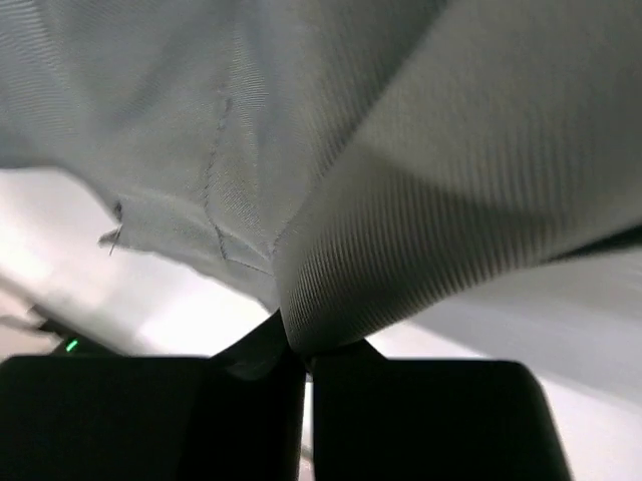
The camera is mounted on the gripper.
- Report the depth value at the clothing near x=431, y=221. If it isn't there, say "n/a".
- 8.6 centimeters
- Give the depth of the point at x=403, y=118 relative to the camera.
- 8.6 centimeters
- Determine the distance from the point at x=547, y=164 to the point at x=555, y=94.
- 1.3 centimeters
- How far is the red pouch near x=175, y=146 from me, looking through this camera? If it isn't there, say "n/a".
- n/a
